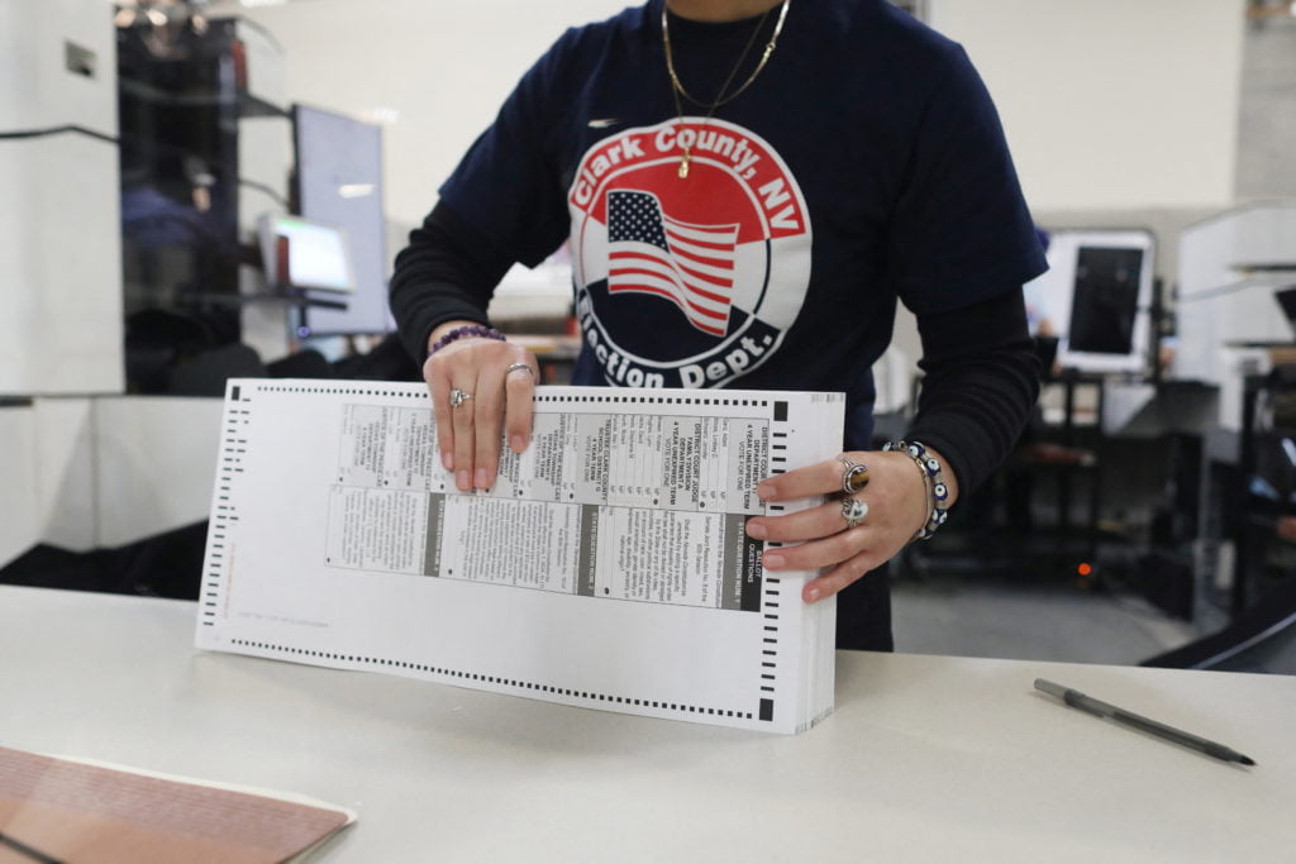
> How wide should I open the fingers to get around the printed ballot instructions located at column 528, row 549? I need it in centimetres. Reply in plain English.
Edge to edge, the printed ballot instructions located at column 528, row 549 spans 21.7 cm.
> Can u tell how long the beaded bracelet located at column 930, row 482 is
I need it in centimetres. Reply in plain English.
Tip to tip, the beaded bracelet located at column 930, row 482 measures about 6.5 cm.
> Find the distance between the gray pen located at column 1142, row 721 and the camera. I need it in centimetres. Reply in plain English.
The distance from the camera to the gray pen located at column 1142, row 721 is 70.0 cm.
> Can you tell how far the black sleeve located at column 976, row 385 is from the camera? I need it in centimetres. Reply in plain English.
The camera is separated from the black sleeve located at column 976, row 385 by 84.6 cm.
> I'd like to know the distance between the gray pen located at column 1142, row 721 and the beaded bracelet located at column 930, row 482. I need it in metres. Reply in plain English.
Taking depth into account, the gray pen located at column 1142, row 721 and the beaded bracelet located at column 930, row 482 are 0.209 m apart.
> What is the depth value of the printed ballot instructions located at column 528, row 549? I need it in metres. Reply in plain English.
From the lens, the printed ballot instructions located at column 528, row 549 is about 0.740 m away.
